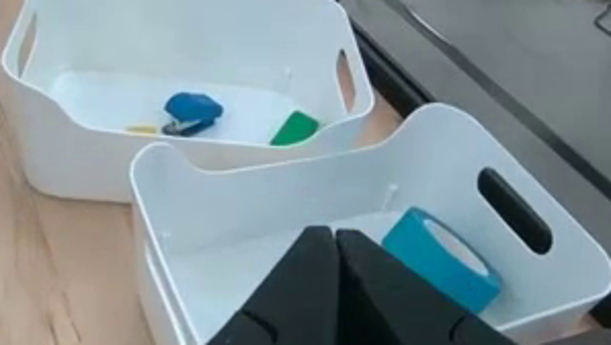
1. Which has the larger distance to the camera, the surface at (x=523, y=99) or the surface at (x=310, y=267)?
surface at (x=523, y=99)
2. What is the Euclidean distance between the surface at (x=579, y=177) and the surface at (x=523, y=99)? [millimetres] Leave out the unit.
403
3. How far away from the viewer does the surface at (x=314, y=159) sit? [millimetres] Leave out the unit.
358
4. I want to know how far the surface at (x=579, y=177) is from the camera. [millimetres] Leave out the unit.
2135
